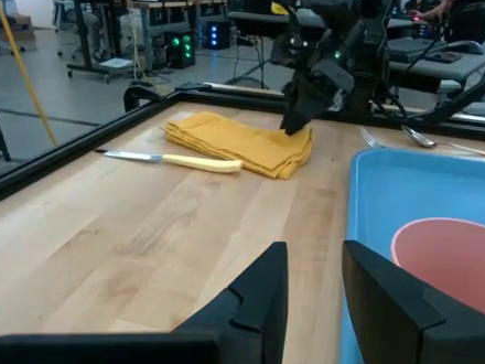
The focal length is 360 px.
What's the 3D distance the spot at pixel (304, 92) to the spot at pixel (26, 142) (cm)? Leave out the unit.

260.4

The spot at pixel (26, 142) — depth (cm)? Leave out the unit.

258.0

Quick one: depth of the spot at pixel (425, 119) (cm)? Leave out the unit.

63.0

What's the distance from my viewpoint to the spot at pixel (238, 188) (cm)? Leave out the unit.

44.3

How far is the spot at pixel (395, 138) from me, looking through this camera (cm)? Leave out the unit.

61.0

